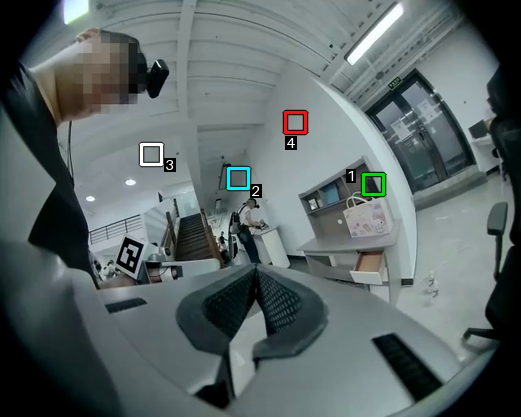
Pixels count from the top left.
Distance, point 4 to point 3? about 2.82m
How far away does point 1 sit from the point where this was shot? about 0.78m
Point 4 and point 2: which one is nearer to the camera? point 4
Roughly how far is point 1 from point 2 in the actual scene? about 3.47m
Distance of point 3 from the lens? about 1.99m
